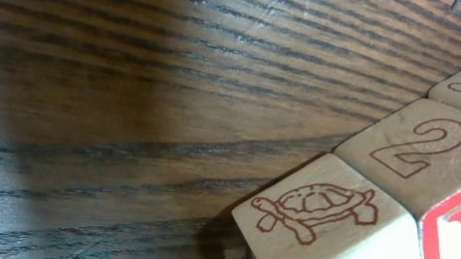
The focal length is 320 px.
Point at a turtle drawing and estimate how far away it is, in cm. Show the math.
Position in the image: (321, 203)
Endpoints: (257, 227), (370, 199)
Size in the image = √((370 - 257)² + (227 - 199)²) = 116 px
Actual size ≈ 2.7 cm
Distance = focal length · actual size / size in the image = 320 · 2.7 / 116 = 7.4 cm
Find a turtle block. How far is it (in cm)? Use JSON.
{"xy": [329, 232], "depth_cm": 7.1}
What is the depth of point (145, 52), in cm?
6.2
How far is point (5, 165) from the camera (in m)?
0.064
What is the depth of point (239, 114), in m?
0.073
